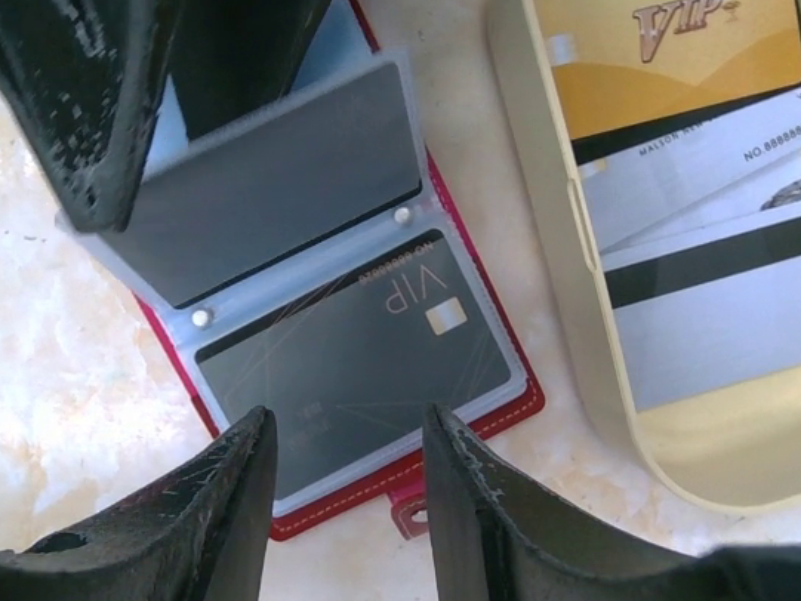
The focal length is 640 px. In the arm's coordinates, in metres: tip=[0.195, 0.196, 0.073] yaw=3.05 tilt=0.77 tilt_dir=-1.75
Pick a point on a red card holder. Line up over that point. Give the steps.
Red card holder: pixel (394, 481)
Spot straight below the gripper: (336, 380)
Gap right in the picture ~ 0.019 m
Gap up in the picture ~ -0.035 m
Picture right, in the arm's axes = (cos(yaw), sin(yaw)) = (cos(3.05), sin(3.05)) = (-0.996, 0.091)
Picture up, in the arm's axes = (-sin(yaw), cos(yaw)) = (-0.091, -0.996)
Move = gap right * picture right + gap up * picture up = 0.019 * (-0.996, 0.091) + (-0.035) * (-0.091, -0.996) = (-0.016, 0.037) m
New position = tip + move = (0.195, 0.196) + (-0.016, 0.037) = (0.179, 0.233) m
Distance to move = sqrt((-0.016)**2 + 0.037**2) = 0.040 m
Lined up before the move (within 0.02 m)? 0.040 >= 0.02, so no
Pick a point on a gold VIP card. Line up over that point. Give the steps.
Gold VIP card: pixel (672, 42)
Spot straight below the gripper: (336, 380)
Gap right in the picture ~ 0.101 m
Gap up in the picture ~ 0.105 m
Picture right, in the arm's axes = (cos(yaw), sin(yaw)) = (cos(3.05), sin(3.05)) = (-0.996, 0.091)
Picture up, in the arm's axes = (-sin(yaw), cos(yaw)) = (-0.091, -0.996)
Move = gap right * picture right + gap up * picture up = 0.101 * (-0.996, 0.091) + 0.105 * (-0.091, -0.996) = (-0.110, -0.095) m
New position = tip + move = (0.195, 0.196) + (-0.110, -0.095) = (0.085, 0.101) m
Distance to move = sqrt((-0.110)**2 + (-0.095)**2) = 0.145 m
Lined up before the move (within 0.02 m)? 0.145 >= 0.02, so no
